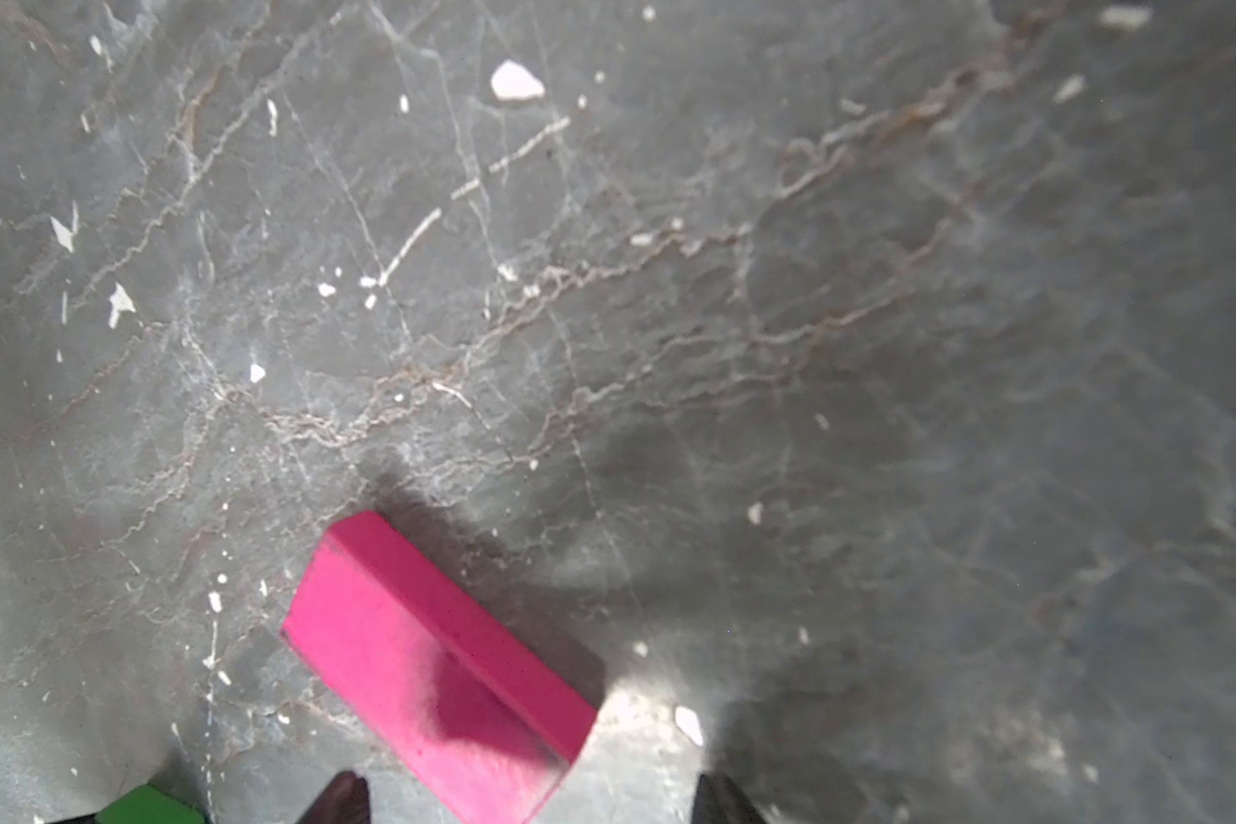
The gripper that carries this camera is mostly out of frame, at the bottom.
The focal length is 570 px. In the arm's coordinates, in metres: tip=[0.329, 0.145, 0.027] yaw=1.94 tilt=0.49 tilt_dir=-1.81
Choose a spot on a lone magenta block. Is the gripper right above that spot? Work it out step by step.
Lone magenta block: at (441, 676)
Going straight down, the gripper lands at: (545, 791)
Error right in the image ≈ -0.019 m
Error up in the image ≈ 0.016 m
Image right, in the arm's axes = (cos(yaw), sin(yaw)) = (cos(1.94), sin(1.94)) = (-0.361, 0.933)
Image up, in the arm's axes = (-sin(yaw), cos(yaw)) = (-0.933, -0.361)
Move = error right × image right + error up × image up = -0.019 × (-0.361, 0.933) + 0.016 × (-0.933, -0.361) = (-0.008, -0.024) m
Target = tip + move = (0.329, 0.145) + (-0.008, -0.024) = (0.321, 0.121) m
Length of the move = √((-0.008)² + (-0.024)²) = 0.025 m
Lined up (within 0.02 m)? 0.025 ≥ 0.02, so no
